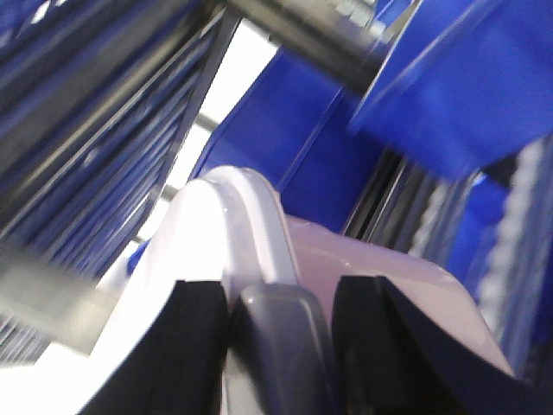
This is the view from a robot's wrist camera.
> At what distance from the camera does the surface at (511, 220) appear?
46.8 cm
> At what distance from the camera does the bin at pixel (260, 234) appear?
11.8 cm
> At what distance from the camera does the surface at (461, 350) appear?
7.8 cm
> At what distance from the camera does the surface at (327, 156) appear?
87.7 cm
> At what distance from the camera does the surface at (248, 235) appear?
11.8 cm
